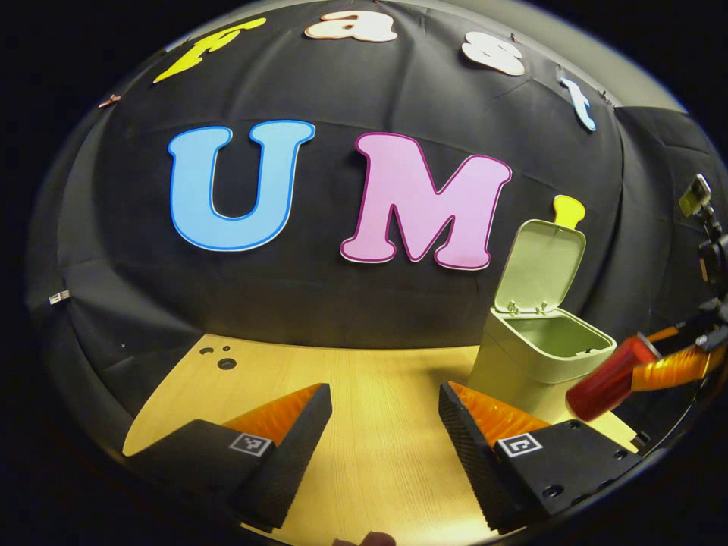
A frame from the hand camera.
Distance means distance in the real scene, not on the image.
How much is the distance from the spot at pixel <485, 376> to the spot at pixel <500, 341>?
9.8cm
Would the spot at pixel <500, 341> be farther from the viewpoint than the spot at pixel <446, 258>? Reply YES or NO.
NO
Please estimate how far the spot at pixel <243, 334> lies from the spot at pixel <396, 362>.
44.0cm
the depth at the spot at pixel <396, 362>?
63.8cm
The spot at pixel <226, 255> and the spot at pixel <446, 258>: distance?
49.7cm
